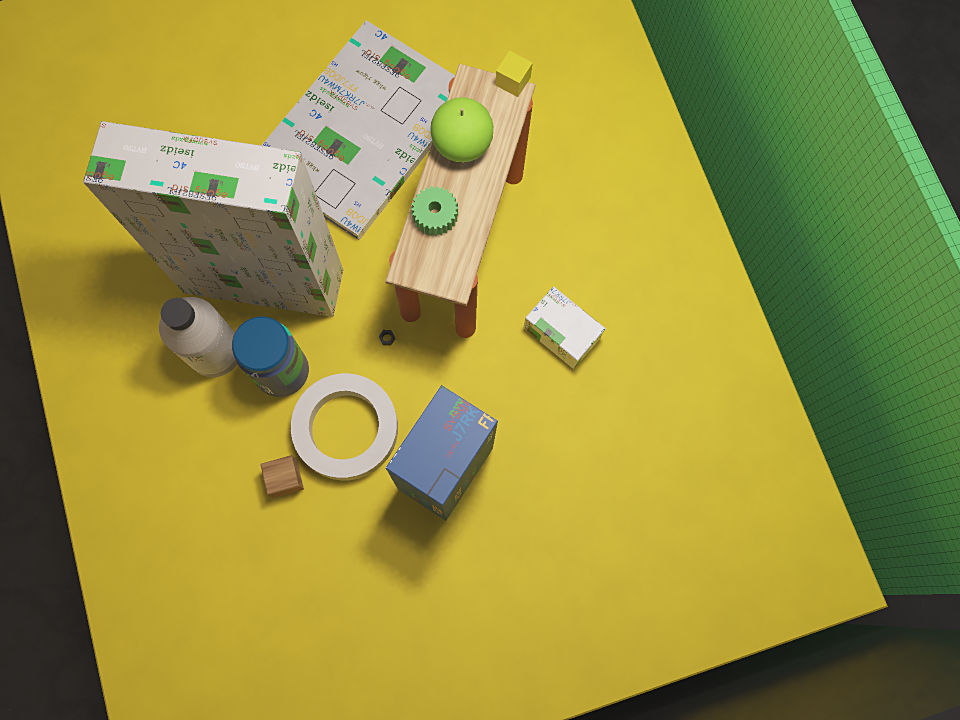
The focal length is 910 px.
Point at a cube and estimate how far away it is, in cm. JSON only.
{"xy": [513, 73], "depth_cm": 91.0}
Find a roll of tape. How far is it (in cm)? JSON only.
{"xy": [324, 395], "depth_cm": 99.5}
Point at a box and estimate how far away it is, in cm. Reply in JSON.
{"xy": [220, 216], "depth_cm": 79.5}
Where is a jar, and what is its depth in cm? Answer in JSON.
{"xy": [270, 356], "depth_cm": 91.0}
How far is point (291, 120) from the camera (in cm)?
108.7
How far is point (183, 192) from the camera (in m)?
0.768
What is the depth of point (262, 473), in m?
0.963
